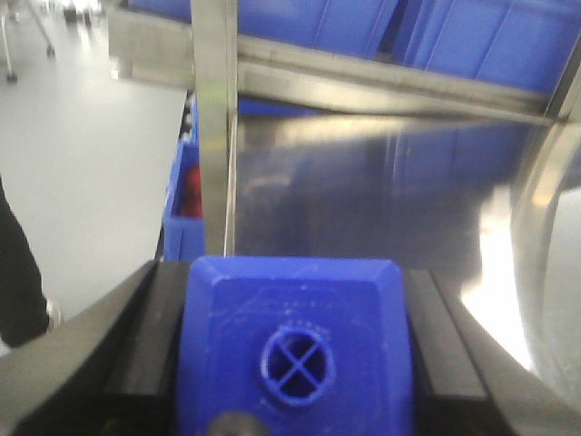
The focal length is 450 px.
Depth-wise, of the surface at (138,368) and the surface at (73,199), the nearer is the surface at (138,368).
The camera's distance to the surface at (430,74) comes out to 30.2 inches.
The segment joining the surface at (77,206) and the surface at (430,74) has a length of 52.4 inches.
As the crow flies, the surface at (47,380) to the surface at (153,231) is 60.6 inches.
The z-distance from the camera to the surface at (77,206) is 64.3 inches.
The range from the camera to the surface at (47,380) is 2.5 inches.
